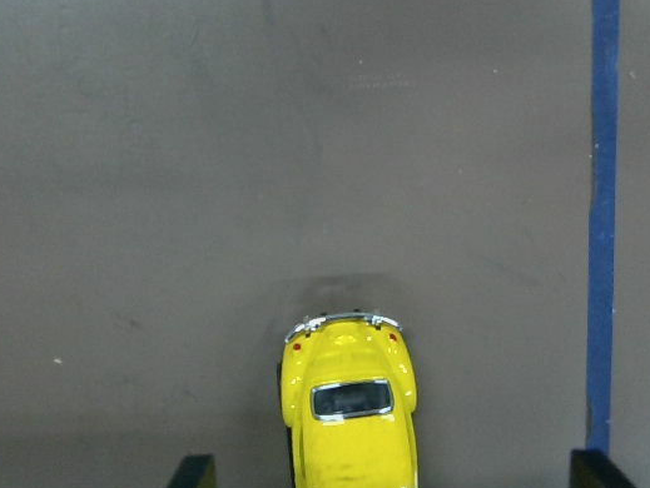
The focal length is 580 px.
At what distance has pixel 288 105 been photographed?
0.674ft

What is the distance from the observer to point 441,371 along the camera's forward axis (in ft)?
0.715

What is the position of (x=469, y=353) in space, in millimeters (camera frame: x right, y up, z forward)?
(54, -41, 218)

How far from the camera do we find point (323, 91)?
20.5 cm

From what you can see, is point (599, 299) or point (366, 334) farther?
point (599, 299)

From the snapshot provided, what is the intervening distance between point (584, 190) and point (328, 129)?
97mm

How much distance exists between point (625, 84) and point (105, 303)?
204 millimetres

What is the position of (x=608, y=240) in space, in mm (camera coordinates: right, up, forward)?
(107, 1, 216)

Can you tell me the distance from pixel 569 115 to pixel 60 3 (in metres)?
0.181

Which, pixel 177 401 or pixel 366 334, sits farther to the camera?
pixel 177 401

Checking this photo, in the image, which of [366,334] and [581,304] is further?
[581,304]

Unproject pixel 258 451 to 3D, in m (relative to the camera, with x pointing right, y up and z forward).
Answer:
(-0.025, -0.078, 0.218)

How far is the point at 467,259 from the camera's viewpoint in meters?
0.214

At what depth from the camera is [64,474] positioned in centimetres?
21.5

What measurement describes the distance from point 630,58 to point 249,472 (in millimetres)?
208

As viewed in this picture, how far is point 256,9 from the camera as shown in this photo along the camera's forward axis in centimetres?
20.2

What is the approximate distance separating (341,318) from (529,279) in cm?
7.3

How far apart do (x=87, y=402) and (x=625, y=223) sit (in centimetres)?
21.0

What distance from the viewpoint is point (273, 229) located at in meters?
0.210

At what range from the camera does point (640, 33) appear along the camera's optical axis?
0.683ft

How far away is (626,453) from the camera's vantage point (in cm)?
22.6
